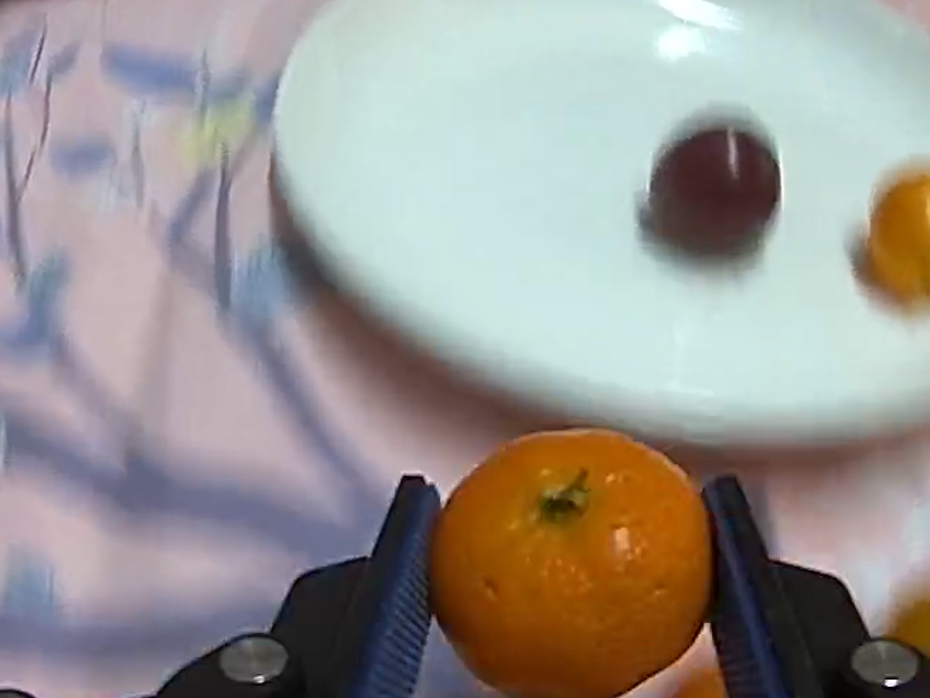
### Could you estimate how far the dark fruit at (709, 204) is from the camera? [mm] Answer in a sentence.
Measured from the camera, the dark fruit at (709, 204) is 238 mm away.

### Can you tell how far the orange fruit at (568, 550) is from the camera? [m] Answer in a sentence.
The camera is separated from the orange fruit at (568, 550) by 0.101 m.

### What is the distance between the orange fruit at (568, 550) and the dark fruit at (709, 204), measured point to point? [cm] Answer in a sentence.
The vector from the orange fruit at (568, 550) to the dark fruit at (709, 204) has a length of 15.2 cm.

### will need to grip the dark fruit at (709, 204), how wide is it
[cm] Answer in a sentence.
The true width of the dark fruit at (709, 204) is 3.7 cm.

